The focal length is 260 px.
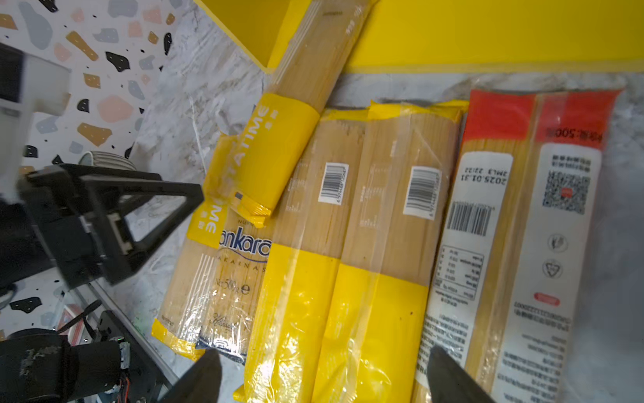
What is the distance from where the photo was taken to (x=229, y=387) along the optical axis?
0.288 metres

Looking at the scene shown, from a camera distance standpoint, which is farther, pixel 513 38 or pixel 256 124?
pixel 256 124

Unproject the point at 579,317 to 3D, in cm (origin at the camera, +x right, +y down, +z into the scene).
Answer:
(16.5, 7.0, 16.3)

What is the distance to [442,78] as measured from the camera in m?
0.251

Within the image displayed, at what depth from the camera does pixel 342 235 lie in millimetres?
239

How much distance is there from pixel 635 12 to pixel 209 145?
18.05 inches

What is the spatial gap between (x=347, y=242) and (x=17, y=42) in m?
0.651

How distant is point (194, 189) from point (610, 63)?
1.052ft

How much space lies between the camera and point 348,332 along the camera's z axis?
20.5cm

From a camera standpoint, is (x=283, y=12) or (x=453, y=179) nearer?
(x=453, y=179)

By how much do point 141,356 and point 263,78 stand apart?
0.406 metres

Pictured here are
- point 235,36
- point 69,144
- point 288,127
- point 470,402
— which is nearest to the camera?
point 470,402

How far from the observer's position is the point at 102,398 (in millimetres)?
395

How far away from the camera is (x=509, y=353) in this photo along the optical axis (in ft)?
0.513

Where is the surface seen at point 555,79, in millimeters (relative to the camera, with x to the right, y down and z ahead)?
(182, -88, 205)

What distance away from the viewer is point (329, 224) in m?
0.246

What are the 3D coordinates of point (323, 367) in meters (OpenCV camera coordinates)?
(0.002, 0.130, 0.215)

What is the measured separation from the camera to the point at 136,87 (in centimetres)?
60.1

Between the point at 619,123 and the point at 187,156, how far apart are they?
1.650 ft

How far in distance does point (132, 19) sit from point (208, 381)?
2.430ft

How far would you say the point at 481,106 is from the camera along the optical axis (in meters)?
0.205

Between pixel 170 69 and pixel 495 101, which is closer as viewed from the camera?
pixel 495 101

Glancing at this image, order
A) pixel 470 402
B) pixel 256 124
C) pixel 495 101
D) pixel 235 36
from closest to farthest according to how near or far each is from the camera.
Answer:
pixel 470 402, pixel 495 101, pixel 256 124, pixel 235 36
